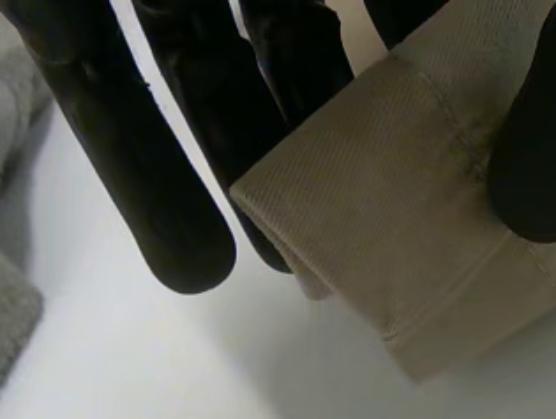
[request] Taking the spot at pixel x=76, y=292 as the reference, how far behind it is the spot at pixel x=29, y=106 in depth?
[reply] Approx. 14.6 centimetres
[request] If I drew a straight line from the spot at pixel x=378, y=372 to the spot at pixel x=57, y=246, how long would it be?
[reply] Approx. 19.9 centimetres
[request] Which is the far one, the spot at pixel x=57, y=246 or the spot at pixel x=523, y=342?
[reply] The spot at pixel x=57, y=246
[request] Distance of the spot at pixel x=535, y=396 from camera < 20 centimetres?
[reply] Yep
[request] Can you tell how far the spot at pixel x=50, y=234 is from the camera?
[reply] Approx. 32.7 centimetres
